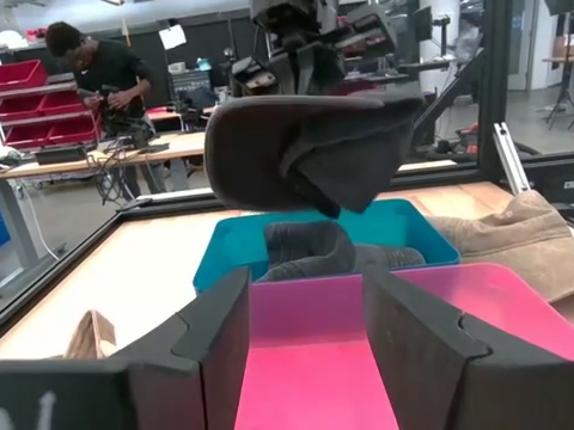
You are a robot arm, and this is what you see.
[INFO] the surface at column 63, row 194 z-depth (cm): 466
[INFO] the surface at column 18, row 169 depth (cm): 216
[INFO] the surface at column 251, row 225 camera distance (cm): 51
[INFO] camera range to the surface at column 273, row 77 (cm): 43
